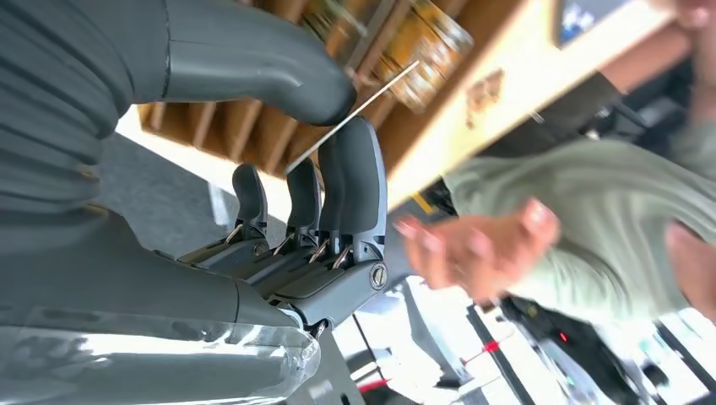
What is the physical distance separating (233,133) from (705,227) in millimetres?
676

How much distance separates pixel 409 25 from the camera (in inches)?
9.03

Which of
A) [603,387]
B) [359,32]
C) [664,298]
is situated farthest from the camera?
[603,387]

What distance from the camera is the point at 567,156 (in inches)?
26.07

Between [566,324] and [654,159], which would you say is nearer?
[654,159]

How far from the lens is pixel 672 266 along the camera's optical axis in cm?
56.2

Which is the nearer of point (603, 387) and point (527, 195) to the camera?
point (527, 195)

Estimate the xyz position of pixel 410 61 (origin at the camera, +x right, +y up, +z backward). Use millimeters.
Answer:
(33, 88, -236)

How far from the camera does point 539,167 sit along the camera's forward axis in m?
0.691

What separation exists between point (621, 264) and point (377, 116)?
0.534 meters

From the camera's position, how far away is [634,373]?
0.960 meters

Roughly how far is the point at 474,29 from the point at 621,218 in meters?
0.515

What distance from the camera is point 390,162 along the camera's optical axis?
0.956 feet

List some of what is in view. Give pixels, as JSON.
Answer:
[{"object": "thin card", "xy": [355, 114]}]

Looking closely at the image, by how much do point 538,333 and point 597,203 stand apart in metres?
0.691

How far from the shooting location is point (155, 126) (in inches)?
10.64

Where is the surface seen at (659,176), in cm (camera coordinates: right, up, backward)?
(47.3, 3.9, -58.7)

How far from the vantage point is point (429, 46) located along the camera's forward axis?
22.5 centimetres
